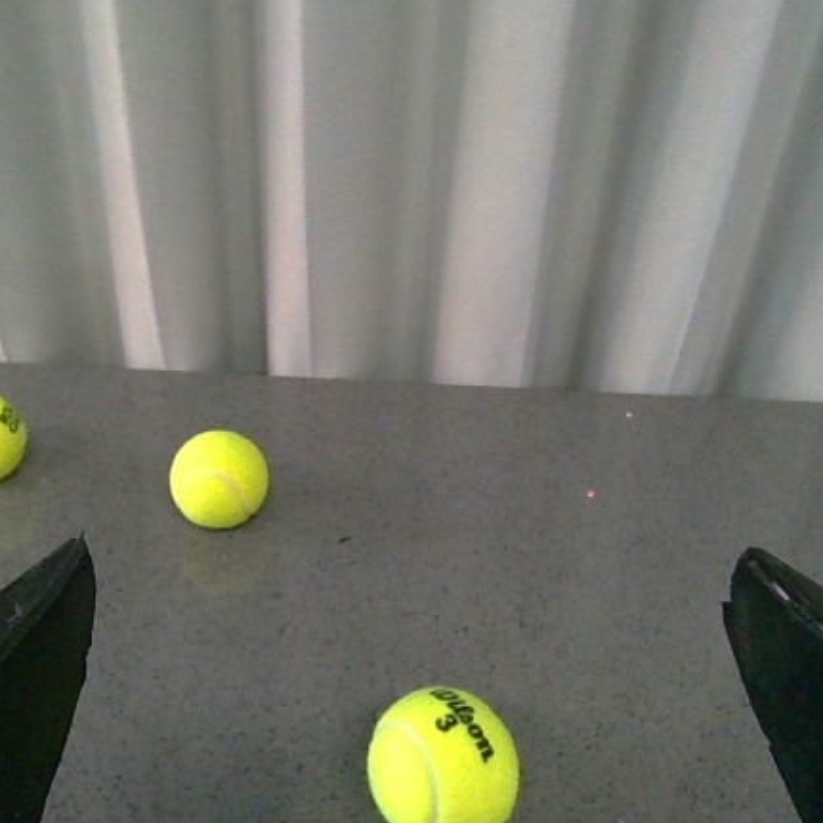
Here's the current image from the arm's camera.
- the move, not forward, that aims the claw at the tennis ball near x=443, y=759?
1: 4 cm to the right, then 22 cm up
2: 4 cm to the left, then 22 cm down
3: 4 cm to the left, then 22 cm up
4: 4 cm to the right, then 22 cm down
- 4
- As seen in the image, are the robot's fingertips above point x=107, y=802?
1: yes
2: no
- 1
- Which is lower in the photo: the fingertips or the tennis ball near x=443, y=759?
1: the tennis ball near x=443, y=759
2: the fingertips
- 1
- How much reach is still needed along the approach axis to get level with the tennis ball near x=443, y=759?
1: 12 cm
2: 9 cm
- 1
